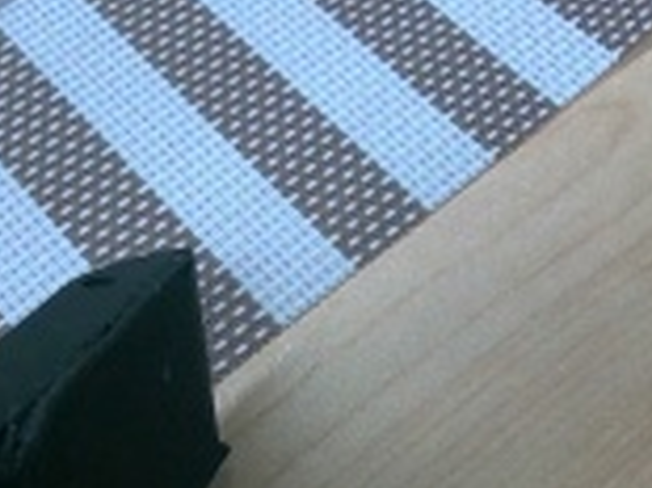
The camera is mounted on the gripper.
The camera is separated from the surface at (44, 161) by 13 centimeters.
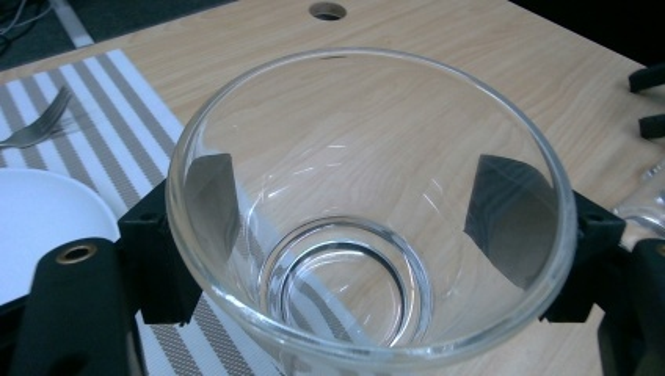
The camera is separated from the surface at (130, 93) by 33 centimeters.
